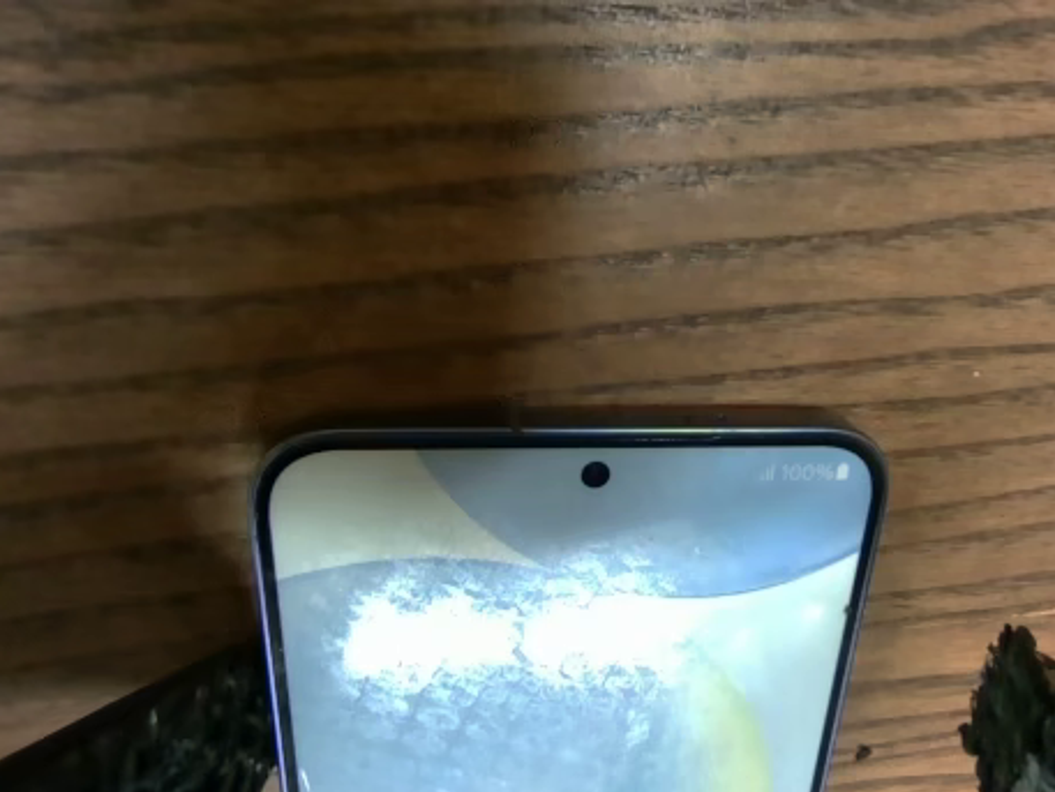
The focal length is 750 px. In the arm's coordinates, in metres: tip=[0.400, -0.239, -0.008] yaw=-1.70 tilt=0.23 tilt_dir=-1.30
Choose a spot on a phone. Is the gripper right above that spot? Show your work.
Phone: at (559, 596)
Spot straight below the gripper: (627, 674)
Gap right in the picture ≈ -0.008 m
Gap up in the picture ≈ 0.012 m
Picture right, in the arm's axes = (cos(yaw), sin(yaw)) = (cos(-1.70), sin(-1.70)) = (-0.129, -0.992)
Picture up, in the arm's axes = (-sin(yaw), cos(yaw)) = (0.992, -0.129)
Move = gap right * picture right + gap up * picture up = -0.008 * (-0.129, -0.992) + 0.012 * (0.992, -0.129) = (0.013, 0.006) m
Goal = tip + move = (0.400, -0.239) + (0.013, 0.006) = (0.413, -0.233) m
Distance to move = sqrt(0.013^2 + 0.006^2) = 0.014 m
Lined up (within 0.02 m)? 0.014 < 0.02, so yes
